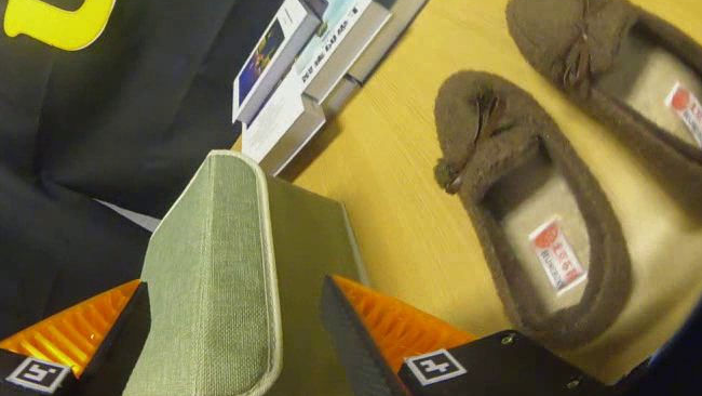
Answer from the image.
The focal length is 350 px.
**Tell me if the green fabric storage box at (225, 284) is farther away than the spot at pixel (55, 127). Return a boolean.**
false

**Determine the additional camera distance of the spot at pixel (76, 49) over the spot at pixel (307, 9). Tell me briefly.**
Just about 0.138 metres.

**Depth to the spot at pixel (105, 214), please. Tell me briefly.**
0.908 metres from the camera.

